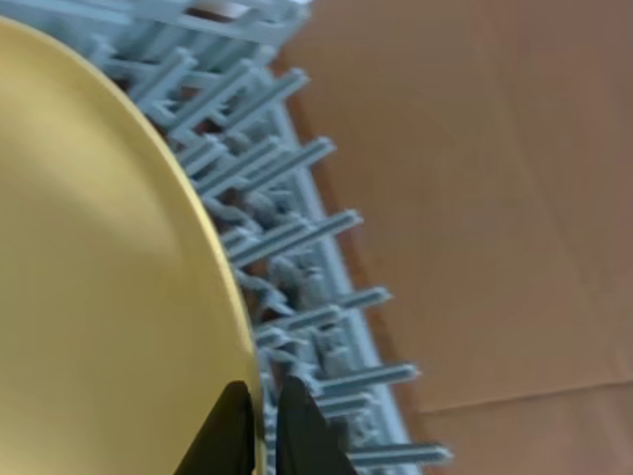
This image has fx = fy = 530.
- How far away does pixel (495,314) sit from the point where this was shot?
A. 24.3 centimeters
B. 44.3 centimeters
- B
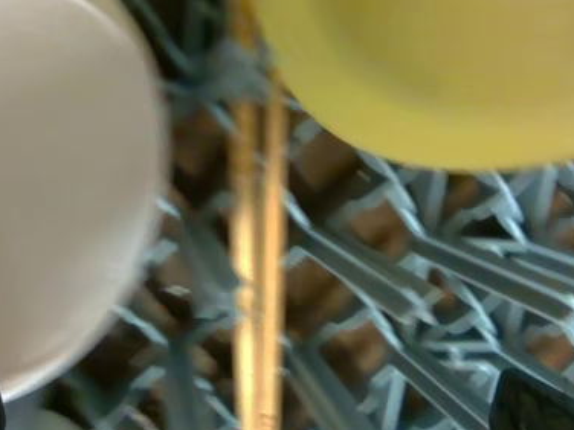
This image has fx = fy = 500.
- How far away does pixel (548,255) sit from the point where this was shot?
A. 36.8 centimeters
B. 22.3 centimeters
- B
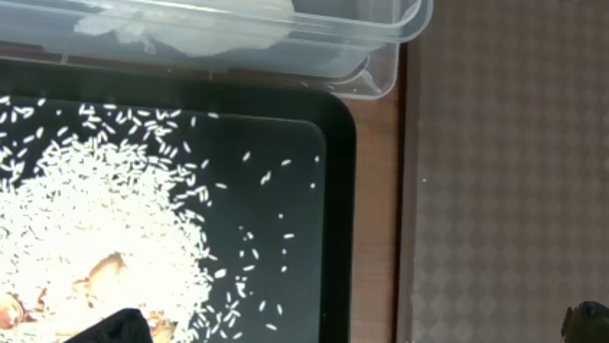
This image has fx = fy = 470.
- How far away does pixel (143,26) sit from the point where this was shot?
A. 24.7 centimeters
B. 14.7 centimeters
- A
